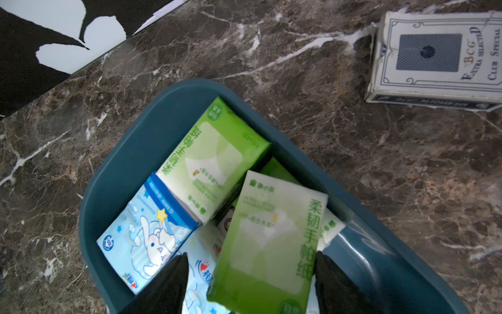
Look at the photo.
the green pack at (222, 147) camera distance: 0.120 m.
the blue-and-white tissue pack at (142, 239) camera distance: 0.131 m.
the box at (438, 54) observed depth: 0.136 m.
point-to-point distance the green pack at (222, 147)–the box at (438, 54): 0.179 m.
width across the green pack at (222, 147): 0.069 m.
